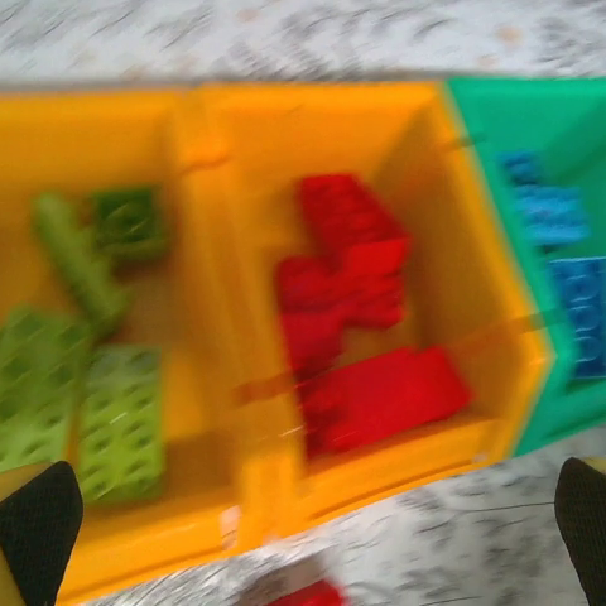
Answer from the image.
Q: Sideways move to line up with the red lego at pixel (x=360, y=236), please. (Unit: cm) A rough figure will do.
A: right by 2
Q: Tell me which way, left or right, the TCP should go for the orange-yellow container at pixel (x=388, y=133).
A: right
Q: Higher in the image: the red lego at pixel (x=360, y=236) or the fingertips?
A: The red lego at pixel (x=360, y=236)
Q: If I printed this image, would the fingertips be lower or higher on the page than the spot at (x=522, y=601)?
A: Higher
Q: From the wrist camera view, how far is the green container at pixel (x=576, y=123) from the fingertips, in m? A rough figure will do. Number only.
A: 0.29
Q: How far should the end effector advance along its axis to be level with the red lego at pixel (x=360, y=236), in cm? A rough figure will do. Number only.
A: 16
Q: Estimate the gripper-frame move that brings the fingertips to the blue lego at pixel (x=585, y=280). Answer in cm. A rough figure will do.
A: right by 15, down by 3, forward by 17
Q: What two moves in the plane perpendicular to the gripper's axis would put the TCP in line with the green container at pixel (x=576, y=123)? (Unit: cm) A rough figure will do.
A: right by 16, up by 4
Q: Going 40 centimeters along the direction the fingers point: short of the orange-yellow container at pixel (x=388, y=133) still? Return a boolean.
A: False
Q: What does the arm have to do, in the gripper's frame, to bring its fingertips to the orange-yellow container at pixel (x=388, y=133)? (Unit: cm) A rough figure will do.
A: right by 4, up by 4, forward by 19
